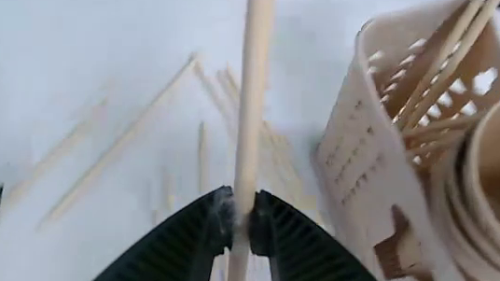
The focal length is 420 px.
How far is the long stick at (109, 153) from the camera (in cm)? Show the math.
True size: about 18.9 cm
Endpoints: (47, 222), (197, 59)
Size in the image = sqrt((197 - 47)^2 + (222 - 59)^2) = 222 px
Distance = focal length * true size / size in the image = 420 * 18.9 / 222 = 35.8 cm
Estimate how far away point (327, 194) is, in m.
0.338
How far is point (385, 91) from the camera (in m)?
0.269
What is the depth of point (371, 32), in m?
0.213
